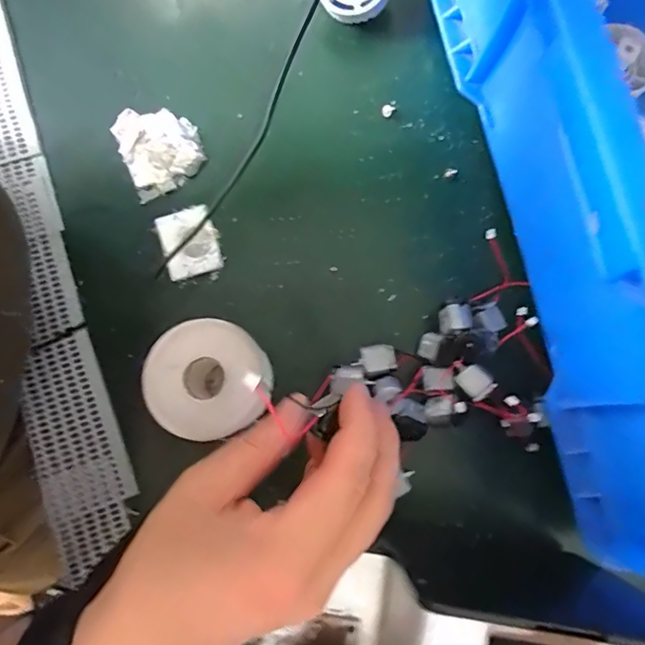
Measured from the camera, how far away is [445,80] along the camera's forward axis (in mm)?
358

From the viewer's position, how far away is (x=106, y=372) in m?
0.33

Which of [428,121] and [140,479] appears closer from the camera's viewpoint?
[140,479]

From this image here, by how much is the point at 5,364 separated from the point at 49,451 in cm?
8.2

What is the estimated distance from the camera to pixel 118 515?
12.21 inches

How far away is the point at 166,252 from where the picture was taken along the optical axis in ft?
1.10

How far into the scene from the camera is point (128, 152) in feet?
1.14

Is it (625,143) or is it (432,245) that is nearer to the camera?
(625,143)

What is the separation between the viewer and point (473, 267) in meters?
0.34

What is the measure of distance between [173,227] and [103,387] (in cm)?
11.6

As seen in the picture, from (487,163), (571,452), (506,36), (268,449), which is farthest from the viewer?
(487,163)

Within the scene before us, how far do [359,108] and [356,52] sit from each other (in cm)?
4.7

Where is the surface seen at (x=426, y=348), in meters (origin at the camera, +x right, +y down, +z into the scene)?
(0.068, 0.017, 0.324)

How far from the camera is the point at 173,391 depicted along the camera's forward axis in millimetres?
264

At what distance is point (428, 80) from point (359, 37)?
0.06m

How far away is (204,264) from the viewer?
337 mm

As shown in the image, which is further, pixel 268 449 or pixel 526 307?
pixel 526 307

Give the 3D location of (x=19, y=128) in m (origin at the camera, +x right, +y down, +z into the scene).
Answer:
(-0.212, -0.135, 0.344)

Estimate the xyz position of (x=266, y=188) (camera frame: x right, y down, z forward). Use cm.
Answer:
(-4.0, -9.5, 34.9)

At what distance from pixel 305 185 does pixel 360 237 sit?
55 millimetres

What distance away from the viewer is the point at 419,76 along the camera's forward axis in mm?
361

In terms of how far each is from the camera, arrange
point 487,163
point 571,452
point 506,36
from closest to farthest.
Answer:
point 571,452
point 506,36
point 487,163

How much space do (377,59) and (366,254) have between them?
0.493 feet
